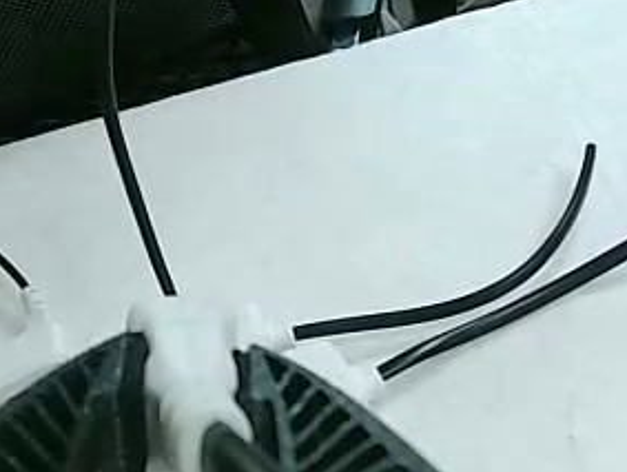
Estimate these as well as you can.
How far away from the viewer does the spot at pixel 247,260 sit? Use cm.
36
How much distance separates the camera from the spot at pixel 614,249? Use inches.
12
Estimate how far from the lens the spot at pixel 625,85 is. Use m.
0.38
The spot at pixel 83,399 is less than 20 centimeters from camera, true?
yes
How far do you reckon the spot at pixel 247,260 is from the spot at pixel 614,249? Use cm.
12
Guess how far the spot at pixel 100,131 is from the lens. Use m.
0.45
